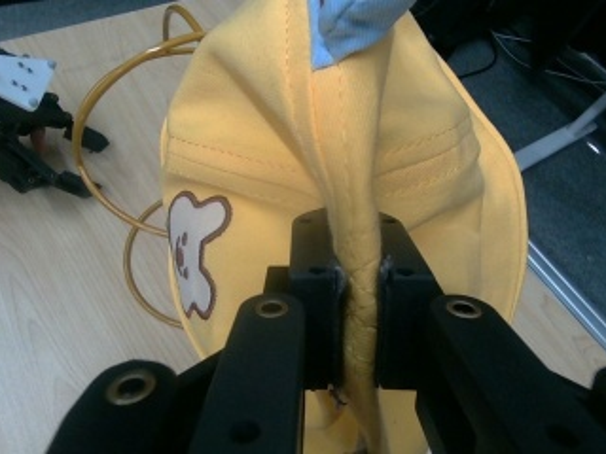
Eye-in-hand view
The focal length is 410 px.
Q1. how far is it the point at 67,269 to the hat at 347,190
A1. 38.9 cm

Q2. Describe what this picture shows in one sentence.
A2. A black gripper pinches a fold of a yellow fabric item, which has a cartoon face patch and a bit of blue cloth at the top, above a light wood-look surface.

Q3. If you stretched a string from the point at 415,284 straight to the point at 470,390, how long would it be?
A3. 2.4 cm

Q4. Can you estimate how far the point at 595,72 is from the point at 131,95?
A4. 200.4 cm

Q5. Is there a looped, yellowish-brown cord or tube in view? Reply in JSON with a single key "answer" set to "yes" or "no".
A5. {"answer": "yes"}

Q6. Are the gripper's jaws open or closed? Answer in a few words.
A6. Closed on some fabric

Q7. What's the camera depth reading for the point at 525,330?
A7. 44.6 cm

